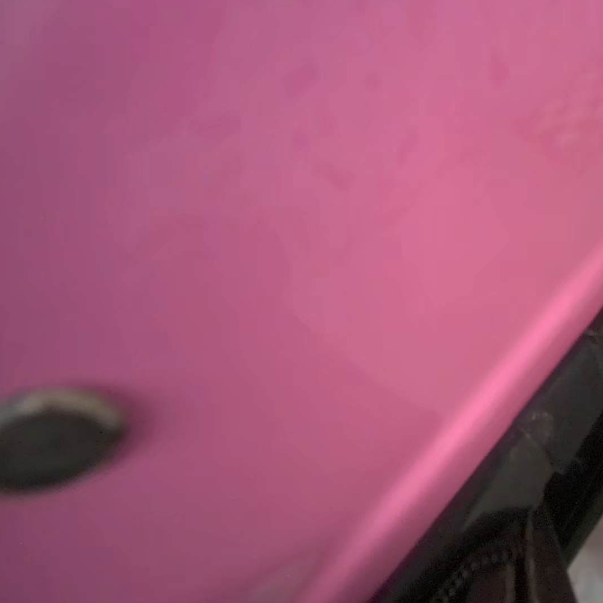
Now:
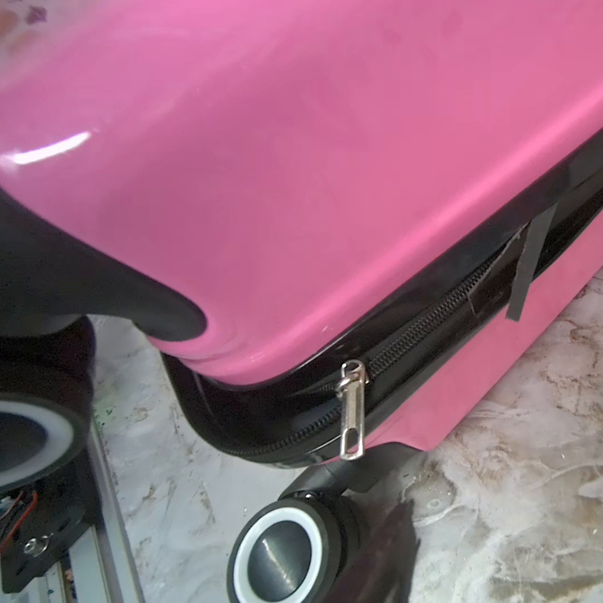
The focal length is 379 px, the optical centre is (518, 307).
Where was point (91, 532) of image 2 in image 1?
out of view
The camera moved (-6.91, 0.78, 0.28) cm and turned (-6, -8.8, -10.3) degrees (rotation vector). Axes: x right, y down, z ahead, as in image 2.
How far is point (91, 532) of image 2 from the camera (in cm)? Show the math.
Same point in image 1: out of view, so can't triangulate
Estimated depth ≈ 29.7 cm
